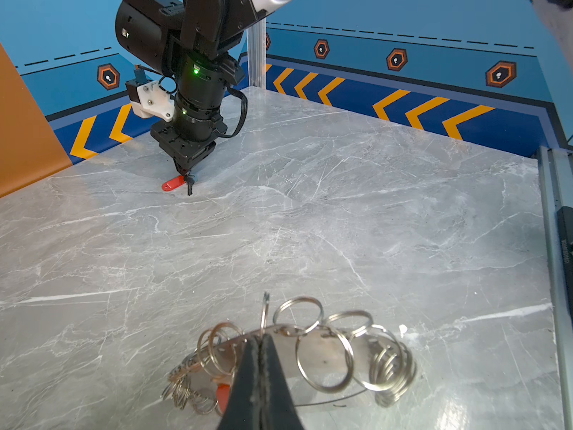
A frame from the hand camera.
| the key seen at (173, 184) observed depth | 15.4 in |
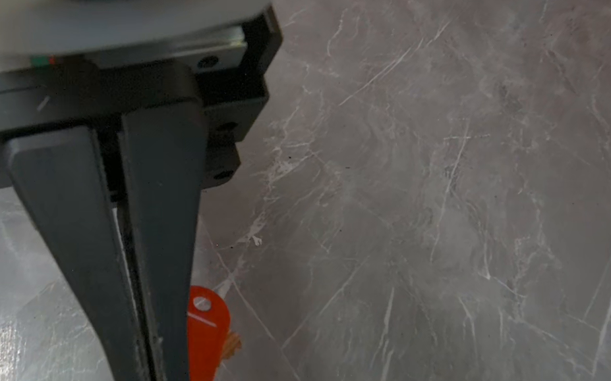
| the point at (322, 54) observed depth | 18.1 in |
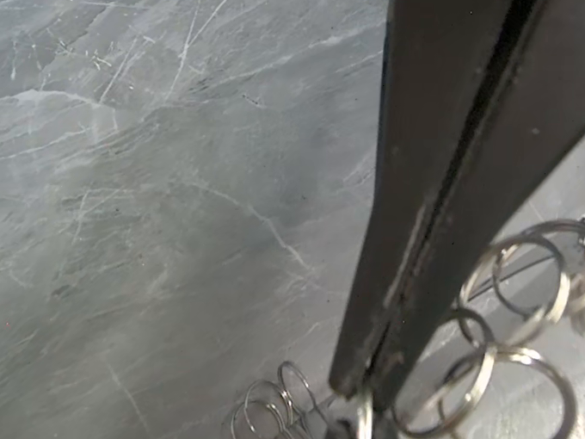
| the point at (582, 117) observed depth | 3.1 in |
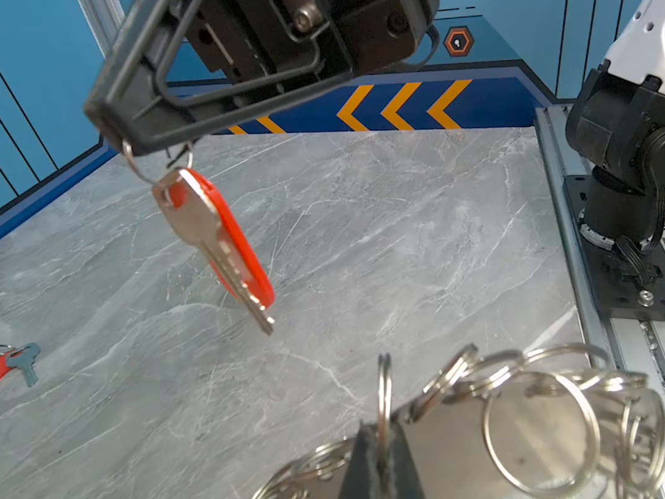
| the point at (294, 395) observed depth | 13.2 in |
